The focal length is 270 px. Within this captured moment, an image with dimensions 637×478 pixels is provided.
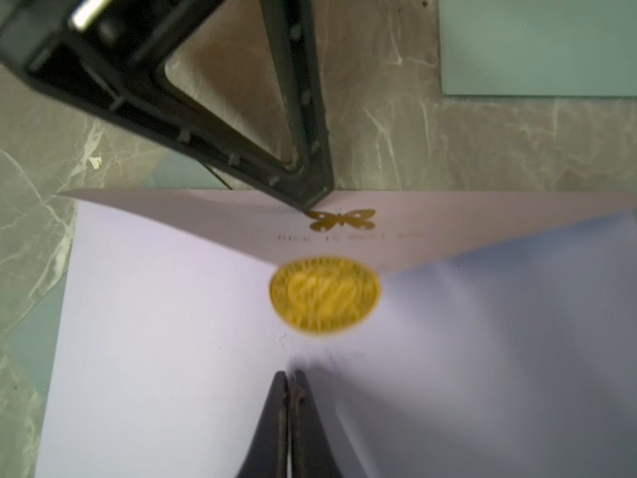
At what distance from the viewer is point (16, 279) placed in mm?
108

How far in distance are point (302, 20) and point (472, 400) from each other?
0.121m

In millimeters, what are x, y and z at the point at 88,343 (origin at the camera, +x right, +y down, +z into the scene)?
(-97, 41, 103)

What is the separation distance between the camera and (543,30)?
0.435ft

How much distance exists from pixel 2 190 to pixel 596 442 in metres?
0.262

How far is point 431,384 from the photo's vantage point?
0.334ft

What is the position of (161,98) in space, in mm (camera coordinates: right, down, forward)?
(-38, -32, 60)

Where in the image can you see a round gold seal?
(325, 295)

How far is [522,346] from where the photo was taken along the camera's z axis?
0.104 metres

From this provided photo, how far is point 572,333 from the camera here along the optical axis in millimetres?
105

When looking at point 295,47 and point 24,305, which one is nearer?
point 295,47

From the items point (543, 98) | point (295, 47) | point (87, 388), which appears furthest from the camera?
point (543, 98)

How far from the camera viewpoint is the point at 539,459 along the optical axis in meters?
0.097

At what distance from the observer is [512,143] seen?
0.122 meters

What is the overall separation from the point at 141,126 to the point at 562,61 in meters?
0.172

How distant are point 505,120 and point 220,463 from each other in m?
0.172

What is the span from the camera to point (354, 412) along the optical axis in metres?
0.100

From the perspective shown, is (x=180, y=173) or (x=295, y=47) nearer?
(x=295, y=47)
